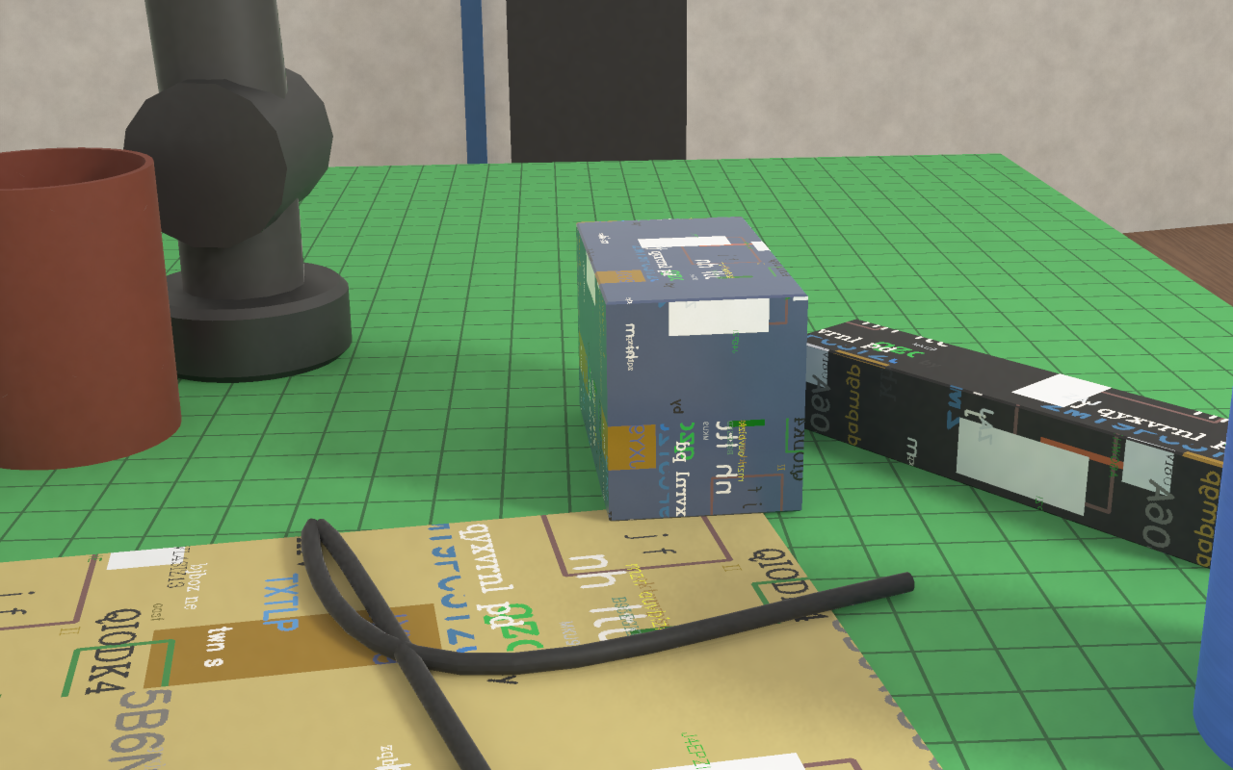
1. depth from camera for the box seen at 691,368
The image puts the box seen at 691,368 at a depth of 544 mm.
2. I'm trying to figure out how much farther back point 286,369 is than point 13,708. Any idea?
Relative to point 13,708, point 286,369 is further back by 275 mm.
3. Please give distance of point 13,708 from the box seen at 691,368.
distance from point 13,708 to the box seen at 691,368 is roughly 242 mm
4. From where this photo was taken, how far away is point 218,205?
The distance between the camera and point 218,205 comes out to 693 mm.
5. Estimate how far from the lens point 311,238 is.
Point 311,238 lies at roughly 982 mm from the camera.
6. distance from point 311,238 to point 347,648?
The distance separating point 311,238 and point 347,648 is roughly 548 mm.
